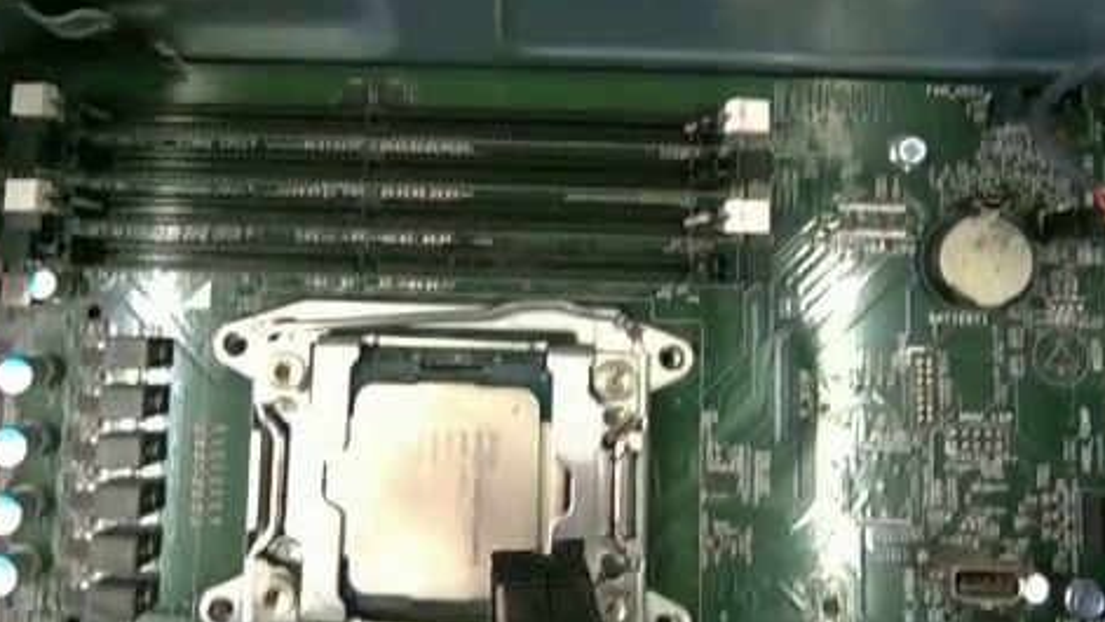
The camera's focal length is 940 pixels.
<question>For a 10 mm opening, is the coin battery narrow enough? (Y/N)</question>
<answer>N</answer>
<question>Estimate, in the real 3D scene, the distance from the coin battery at pixel (977, 259) to the silvery cpu cover at pixel (444, 343).</question>
<answer>About 114 mm</answer>
